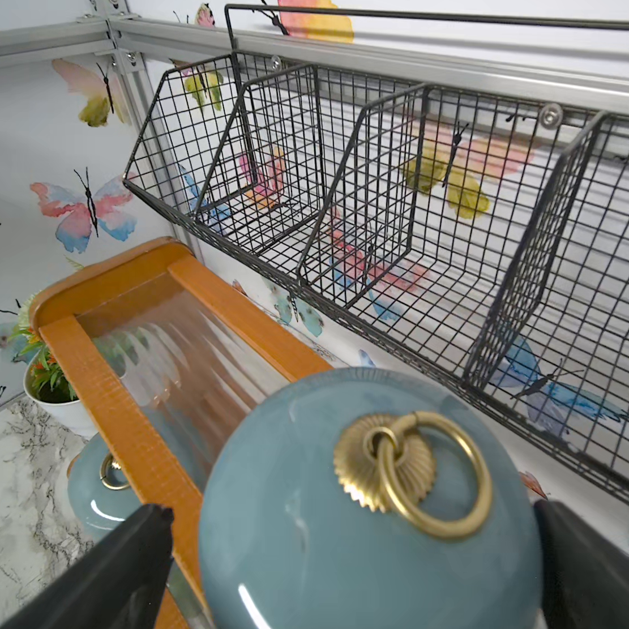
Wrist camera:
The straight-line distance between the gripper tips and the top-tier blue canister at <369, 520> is 2.7 cm.
